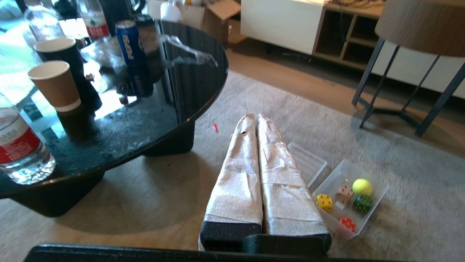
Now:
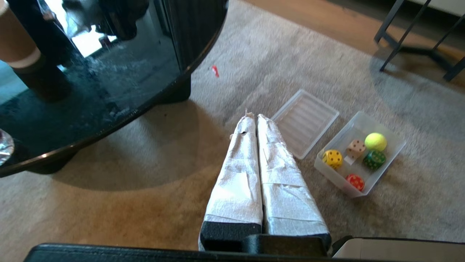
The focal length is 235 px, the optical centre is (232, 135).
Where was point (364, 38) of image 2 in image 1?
[343, 102]
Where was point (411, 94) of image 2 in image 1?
[389, 147]
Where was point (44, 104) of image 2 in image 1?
[80, 137]
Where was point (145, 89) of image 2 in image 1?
[162, 127]
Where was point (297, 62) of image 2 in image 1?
[287, 121]
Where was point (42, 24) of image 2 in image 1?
[83, 82]
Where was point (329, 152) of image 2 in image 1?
[320, 196]
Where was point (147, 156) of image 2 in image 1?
[149, 201]
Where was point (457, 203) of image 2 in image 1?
[449, 247]
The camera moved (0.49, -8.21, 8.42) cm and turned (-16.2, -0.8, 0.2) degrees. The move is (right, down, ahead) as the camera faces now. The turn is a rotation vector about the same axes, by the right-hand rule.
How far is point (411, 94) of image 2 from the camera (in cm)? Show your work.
Same point in image 1: (389, 147)
Lens distortion: small
Corrected for the turn = (389, 147) rotated by (16.2, 0.8, -0.2) degrees = (398, 79)
Shift in y = 79 - 94 = -15 px
Pixels from centre = 79 - 135 = -56 px
Depth = (focal length * move down - pixels from centre * move ahead) / shift = (235 * (-8.21) - (-56) * 8.42) / (-15) = (-1929.35 - (-471.52)) / (-15) = -1457.83 / (-15) = 97.2 cm
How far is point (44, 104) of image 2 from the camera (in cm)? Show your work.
Same point in image 1: (80, 137)
Lens distortion: small
Corrected for the turn = (80, 137) rotated by (16.2, 0.8, -0.2) degrees = (79, 70)
Shift in x = 79 - 44 = 35 px
Pixels from centre = 79 - 232 = -153 px
Depth = (focal length * move right - pixels from centre * move ahead) / shift = (235 * 0.49 - (-153) * 8.42) / 35 = (115.15 - (-1288.26)) / 35 = 1403.41 / 35 = 40.1 cm
